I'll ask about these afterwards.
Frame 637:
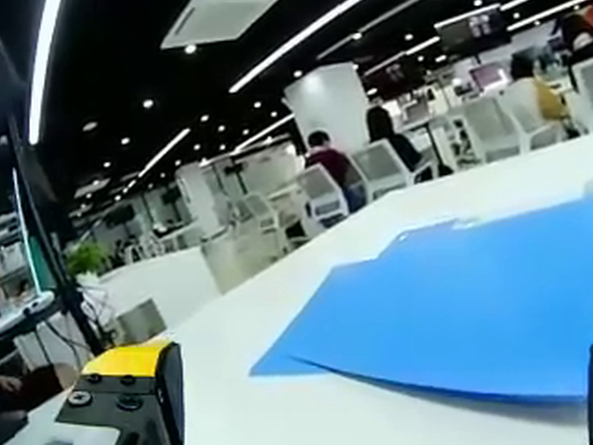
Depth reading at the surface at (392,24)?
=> 5.02 m.
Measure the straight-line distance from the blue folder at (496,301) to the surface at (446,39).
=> 3.38 m.
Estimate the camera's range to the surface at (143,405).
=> 0.08 m.
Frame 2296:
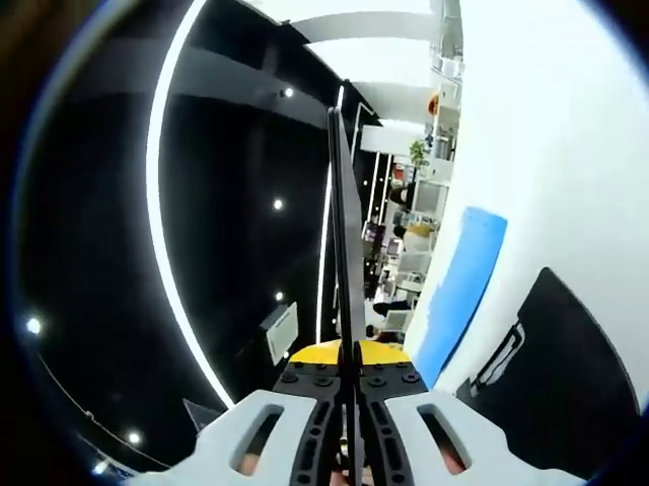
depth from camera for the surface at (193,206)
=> 1.95 m.
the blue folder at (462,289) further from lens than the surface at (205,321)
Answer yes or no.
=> No.
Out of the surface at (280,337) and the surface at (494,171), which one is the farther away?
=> The surface at (280,337).
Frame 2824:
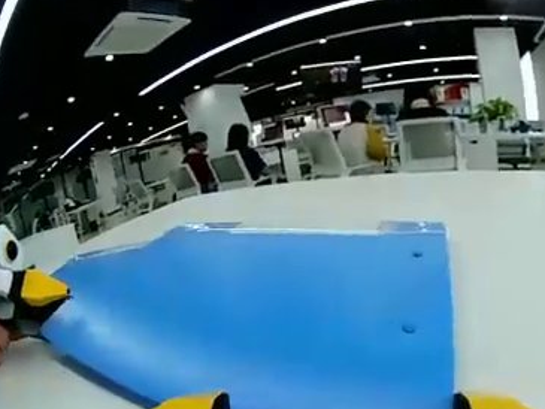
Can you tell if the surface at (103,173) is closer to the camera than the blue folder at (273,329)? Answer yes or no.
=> No.
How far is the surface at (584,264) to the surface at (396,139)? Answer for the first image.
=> 3.03 m.
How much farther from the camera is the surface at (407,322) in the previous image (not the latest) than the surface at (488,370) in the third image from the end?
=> 2.90 m.
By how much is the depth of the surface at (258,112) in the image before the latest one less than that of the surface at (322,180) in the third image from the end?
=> 1.41 m.
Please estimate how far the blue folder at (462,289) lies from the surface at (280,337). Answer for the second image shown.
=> 4.01 m.
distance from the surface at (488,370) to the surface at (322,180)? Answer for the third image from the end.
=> 3.66 m.
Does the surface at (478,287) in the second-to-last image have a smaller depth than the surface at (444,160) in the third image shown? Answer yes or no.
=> Yes.
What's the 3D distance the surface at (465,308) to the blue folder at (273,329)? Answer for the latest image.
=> 0.12 m.
